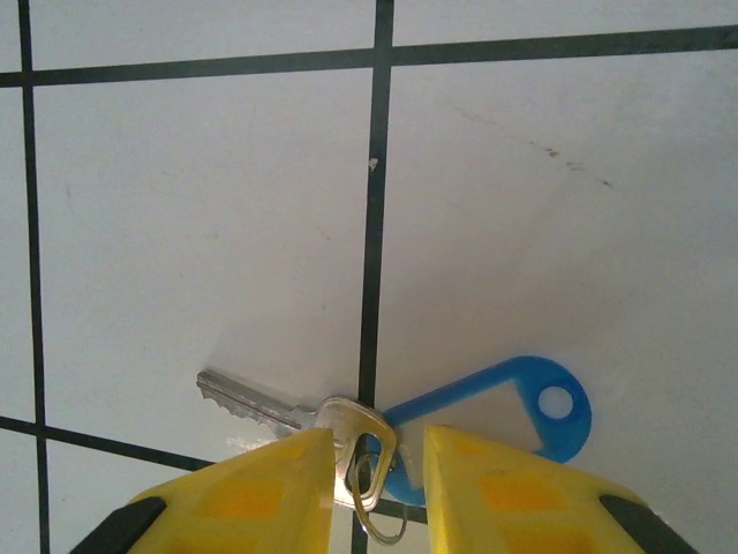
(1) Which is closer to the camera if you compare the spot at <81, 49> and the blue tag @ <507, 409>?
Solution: Closer: the blue tag @ <507, 409>
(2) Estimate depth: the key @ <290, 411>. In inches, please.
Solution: Roughly 4.3 inches.
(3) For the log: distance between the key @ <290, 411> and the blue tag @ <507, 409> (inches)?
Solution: That's roughly 2.0 inches.
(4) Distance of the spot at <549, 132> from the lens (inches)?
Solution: About 3.5 inches from the camera.
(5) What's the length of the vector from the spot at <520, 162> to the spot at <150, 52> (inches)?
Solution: It comes to 3.6 inches.
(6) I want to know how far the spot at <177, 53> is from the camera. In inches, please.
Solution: Somewhere near 4.3 inches.
